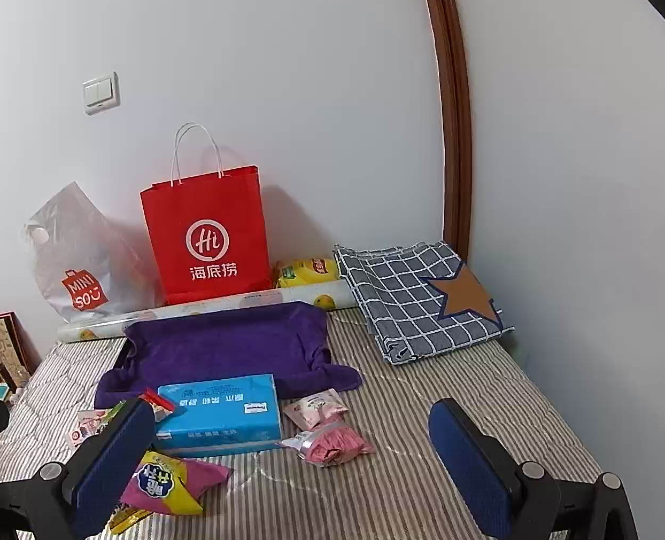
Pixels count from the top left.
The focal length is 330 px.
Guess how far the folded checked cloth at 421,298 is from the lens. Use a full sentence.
The camera sees the folded checked cloth at 421,298 at a depth of 60.8 centimetres.
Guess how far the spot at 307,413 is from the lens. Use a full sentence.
The camera sees the spot at 307,413 at a depth of 38.7 centimetres.
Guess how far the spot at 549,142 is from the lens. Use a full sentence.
The camera sees the spot at 549,142 at a depth of 45.5 centimetres.
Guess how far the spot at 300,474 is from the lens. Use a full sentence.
The camera sees the spot at 300,474 at a depth of 31.4 centimetres.
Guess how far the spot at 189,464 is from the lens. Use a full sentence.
The camera sees the spot at 189,464 at a depth of 27.8 centimetres.
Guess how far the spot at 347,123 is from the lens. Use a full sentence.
The camera sees the spot at 347,123 at a depth of 68.9 centimetres.
